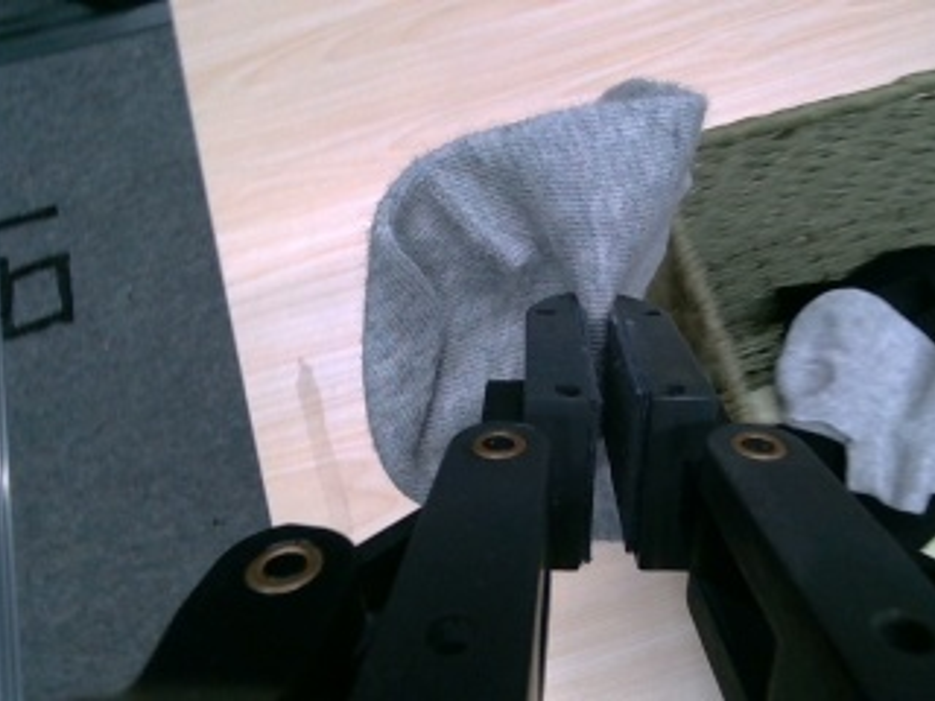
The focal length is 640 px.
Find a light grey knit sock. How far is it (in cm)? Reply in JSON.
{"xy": [524, 214], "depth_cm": 12.9}
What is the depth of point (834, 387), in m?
0.258
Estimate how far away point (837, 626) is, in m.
0.050
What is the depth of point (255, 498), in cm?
93.6
